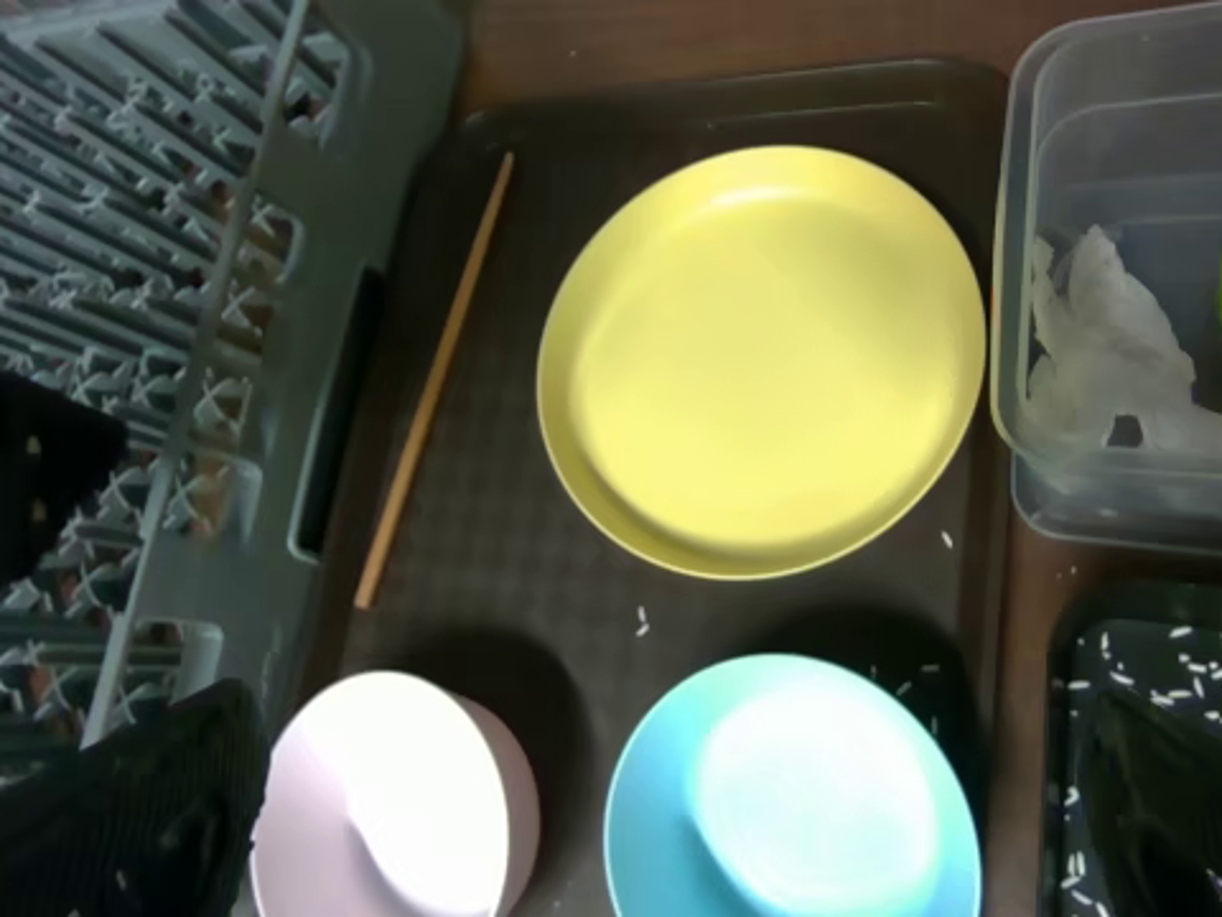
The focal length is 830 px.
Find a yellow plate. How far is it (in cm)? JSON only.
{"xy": [762, 347], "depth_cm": 35.2}
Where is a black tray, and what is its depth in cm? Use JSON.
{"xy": [512, 594], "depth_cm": 36.5}
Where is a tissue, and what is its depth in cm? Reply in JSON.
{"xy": [1113, 370], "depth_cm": 28.1}
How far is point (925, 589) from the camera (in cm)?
30.5
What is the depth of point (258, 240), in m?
0.36
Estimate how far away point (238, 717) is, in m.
0.09
